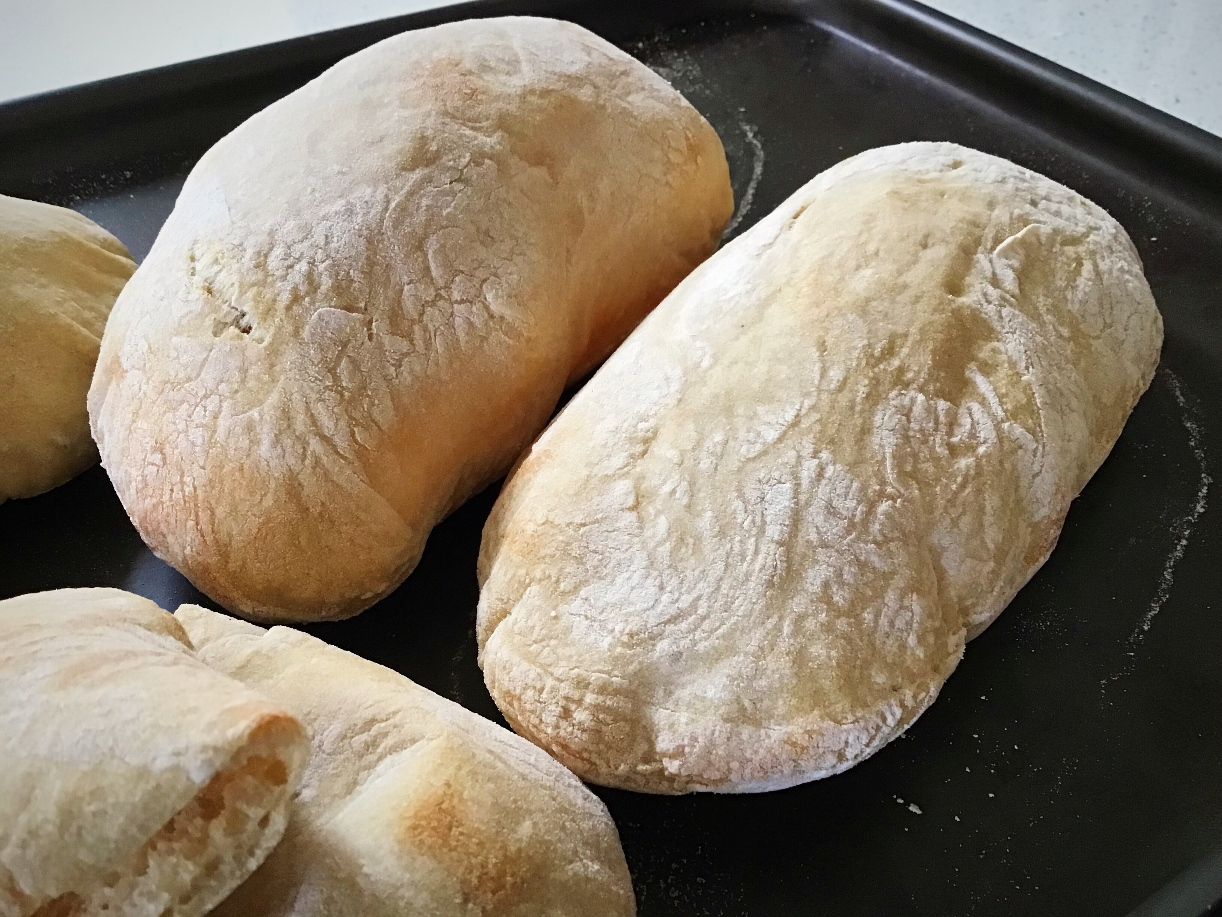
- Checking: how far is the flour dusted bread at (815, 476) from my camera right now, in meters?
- 0.295 m
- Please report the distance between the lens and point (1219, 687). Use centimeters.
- 31.6 cm
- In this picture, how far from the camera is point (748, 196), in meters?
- 0.440 m
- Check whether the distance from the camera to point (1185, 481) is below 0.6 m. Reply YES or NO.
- YES
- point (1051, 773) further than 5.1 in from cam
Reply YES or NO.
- YES
